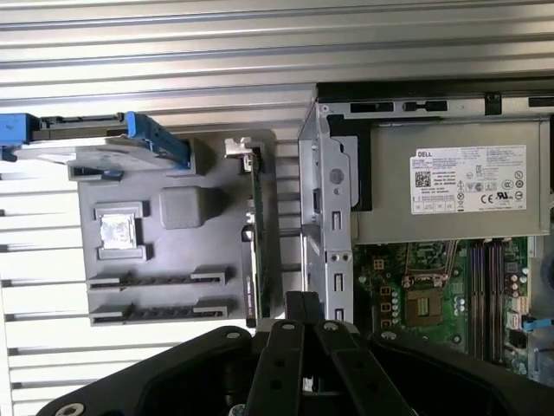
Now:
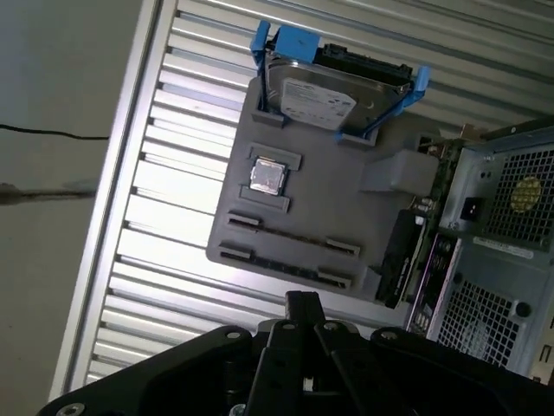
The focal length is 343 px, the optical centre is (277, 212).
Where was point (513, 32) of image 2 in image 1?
[312, 16]
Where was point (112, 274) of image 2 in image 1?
[10, 369]
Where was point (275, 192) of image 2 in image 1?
[129, 245]
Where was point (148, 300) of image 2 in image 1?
[53, 381]
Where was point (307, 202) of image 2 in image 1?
[166, 243]
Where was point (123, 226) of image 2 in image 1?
[6, 320]
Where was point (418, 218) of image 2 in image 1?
[247, 233]
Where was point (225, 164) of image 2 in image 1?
[80, 230]
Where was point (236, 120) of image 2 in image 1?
[76, 188]
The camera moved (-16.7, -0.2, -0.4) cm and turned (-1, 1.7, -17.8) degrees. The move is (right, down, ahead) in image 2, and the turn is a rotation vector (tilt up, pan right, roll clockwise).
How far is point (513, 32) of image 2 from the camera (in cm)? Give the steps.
In image 1: (312, 16)
Lens distortion: small
Without the rotation = (312, 16) rotated by (1, -1.7, 17.8) degrees = (362, 28)
Shift in x = 362 − 513 = -151 px
Pixels from centre = 362 − 277 = 85 px
Depth = (focal length × move right − pixels from centre × move ahead) / shift = (343 × (-16.7) − 85 × (-0.4)) / (-151) = (-5728.1 − (-34)) / (-151) = -5694.1 / (-151) = 37.7 cm
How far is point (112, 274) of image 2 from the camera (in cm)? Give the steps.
In image 1: (10, 369)
Lens distortion: small
Without the rotation = (10, 369) rotated by (1, -1.7, 17.8) degrees = (-40, 274)
Shift in x = -40 − 112 = -152 px
Pixels from centre = -40 − 277 = -317 px
Depth = (focal length × move right − pixels from centre × move ahead) / shift = (343 × (-16.7) − (-317) × (-0.4)) / (-152) = (-5728.1 − 126.8) / (-152) = -5854.9 / (-152) = 38.5 cm
